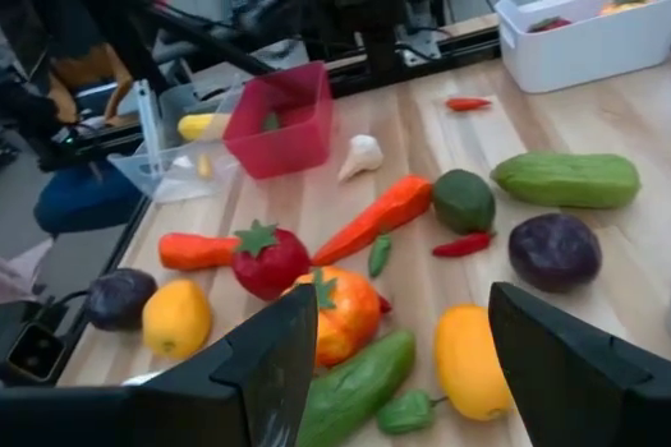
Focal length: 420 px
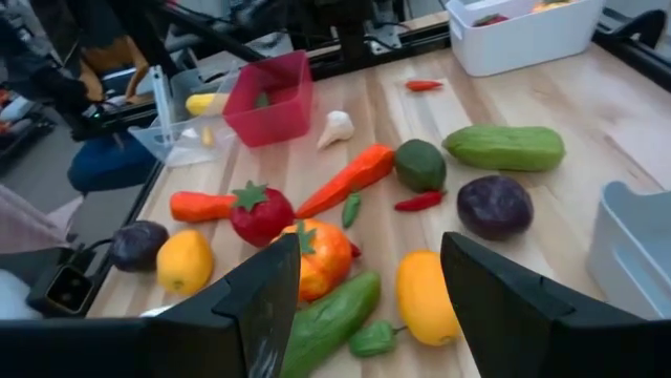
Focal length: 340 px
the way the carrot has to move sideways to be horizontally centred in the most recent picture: right.
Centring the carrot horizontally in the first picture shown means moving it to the right.
